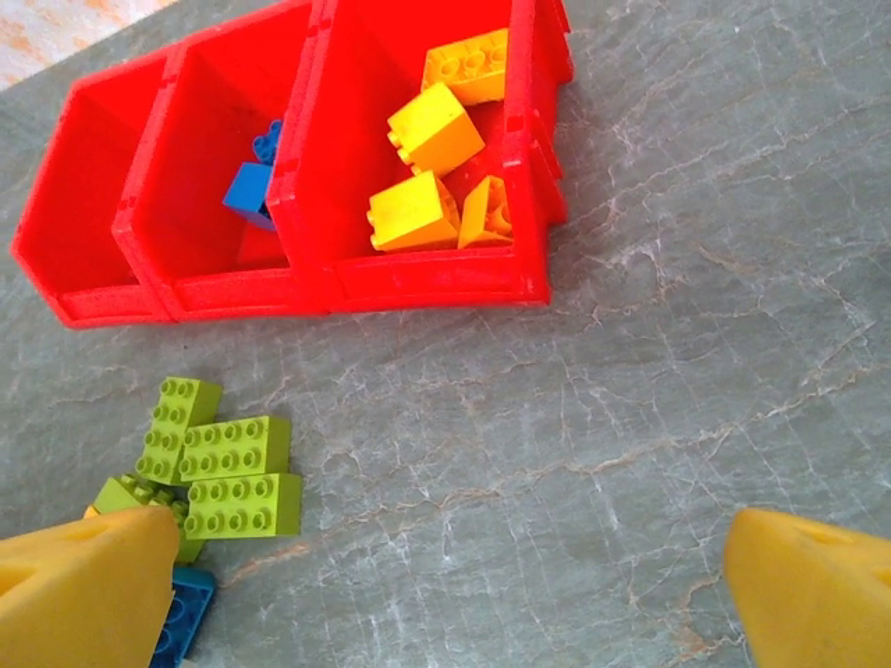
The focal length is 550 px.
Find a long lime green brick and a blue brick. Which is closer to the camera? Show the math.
Long lime green brick: at (248, 507), depth: about 28.6 cm
Blue brick: at (245, 198), depth: about 34.0 cm
Compare the depths: 28.6 < 34.0
Closer: long lime green brick
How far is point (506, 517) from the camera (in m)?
0.246
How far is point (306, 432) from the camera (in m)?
0.309
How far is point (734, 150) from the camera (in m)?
0.254
